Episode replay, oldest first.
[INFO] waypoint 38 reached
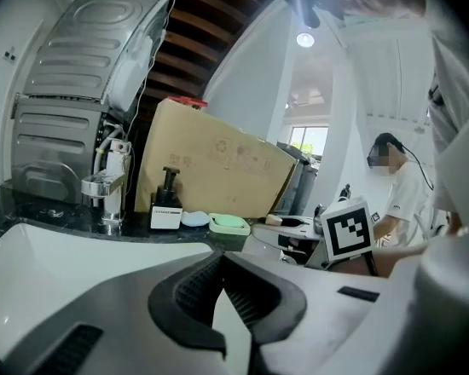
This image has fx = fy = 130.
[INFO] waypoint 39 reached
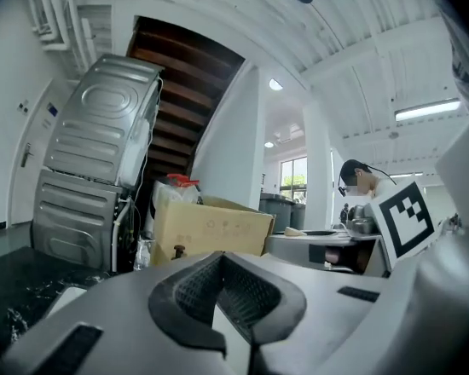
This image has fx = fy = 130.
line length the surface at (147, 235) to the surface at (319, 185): 151.8cm
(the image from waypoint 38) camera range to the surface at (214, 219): 36.4cm
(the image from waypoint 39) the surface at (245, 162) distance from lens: 103.6cm
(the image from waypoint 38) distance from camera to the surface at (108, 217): 19.5cm
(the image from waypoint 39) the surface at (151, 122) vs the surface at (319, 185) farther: the surface at (319, 185)
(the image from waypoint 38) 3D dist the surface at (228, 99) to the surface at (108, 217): 141.5cm
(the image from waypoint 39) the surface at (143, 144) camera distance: 71.0cm
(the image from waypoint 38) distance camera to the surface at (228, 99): 119.1cm
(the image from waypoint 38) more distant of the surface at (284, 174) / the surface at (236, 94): the surface at (236, 94)
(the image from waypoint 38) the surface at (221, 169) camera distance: 35.4cm
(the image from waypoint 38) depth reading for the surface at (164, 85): 135.2cm
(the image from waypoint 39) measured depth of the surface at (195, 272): 6.8cm
